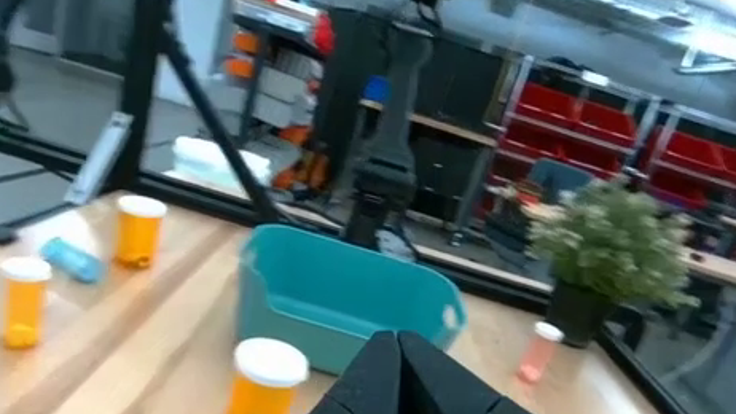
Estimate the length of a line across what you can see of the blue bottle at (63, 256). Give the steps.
Actual size ≈ 6.3 cm
Edge pixels: (43, 245), (100, 277)
Apparent size = sqrt((100 - 43)^2 + (277 - 245)^2) = 65 px
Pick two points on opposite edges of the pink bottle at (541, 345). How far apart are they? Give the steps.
Actual size ≈ 6.7 cm
Edge pixels: (524, 381), (552, 325)
Apparent size = sqrt((552 - 524)^2 + (381 - 325)^2) = 63 px
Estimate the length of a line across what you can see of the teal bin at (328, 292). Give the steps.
Actual size ≈ 18.1 cm
Edge pixels: (239, 277), (452, 343)
Apparent size = sqrt((452 - 239)^2 + (343 - 277)^2) = 223 px
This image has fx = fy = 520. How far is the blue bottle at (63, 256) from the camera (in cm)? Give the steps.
Depth = focal length * actual size / apparent size = 520 * 6.3 / 65 = 50.4 cm
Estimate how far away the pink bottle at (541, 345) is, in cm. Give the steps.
Depth = focal length * actual size / apparent size = 520 * 6.7 / 63 = 55.3 cm
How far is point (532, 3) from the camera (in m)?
4.461
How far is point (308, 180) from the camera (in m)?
3.647
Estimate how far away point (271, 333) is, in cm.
43.1
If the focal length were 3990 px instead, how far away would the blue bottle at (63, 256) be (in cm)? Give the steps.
Depth = focal length * actual size / apparent size = 3990 * 6.3 / 65 = 386.7 cm
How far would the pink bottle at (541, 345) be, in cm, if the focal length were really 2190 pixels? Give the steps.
Depth = focal length * actual size / apparent size = 2190 * 6.7 / 63 = 232.9 cm
